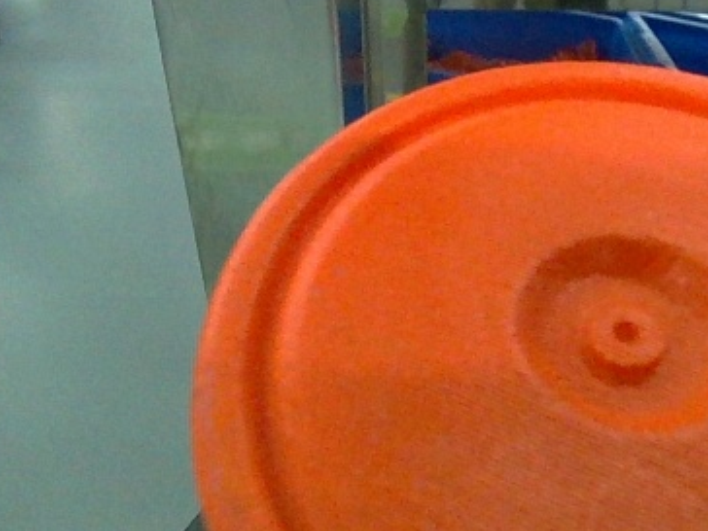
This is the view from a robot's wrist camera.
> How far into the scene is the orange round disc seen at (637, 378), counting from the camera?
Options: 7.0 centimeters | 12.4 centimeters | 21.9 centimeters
7.0 centimeters
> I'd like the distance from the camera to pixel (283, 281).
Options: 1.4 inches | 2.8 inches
2.8 inches
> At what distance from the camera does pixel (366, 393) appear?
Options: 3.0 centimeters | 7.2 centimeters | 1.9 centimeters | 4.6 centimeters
7.2 centimeters
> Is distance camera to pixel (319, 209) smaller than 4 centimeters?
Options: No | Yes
No
